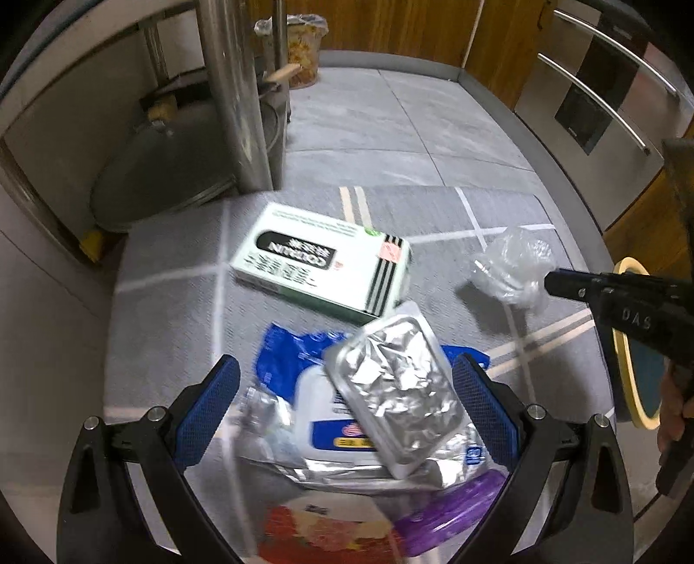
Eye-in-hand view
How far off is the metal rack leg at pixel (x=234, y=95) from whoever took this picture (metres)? 0.153
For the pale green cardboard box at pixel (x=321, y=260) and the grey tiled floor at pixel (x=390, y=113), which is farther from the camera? grey tiled floor
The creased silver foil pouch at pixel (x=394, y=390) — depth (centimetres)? 14.0
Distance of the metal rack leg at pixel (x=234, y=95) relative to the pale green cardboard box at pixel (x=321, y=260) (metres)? 0.149
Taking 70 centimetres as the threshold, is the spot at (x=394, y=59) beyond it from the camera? Yes.
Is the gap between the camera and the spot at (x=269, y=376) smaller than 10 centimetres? No.
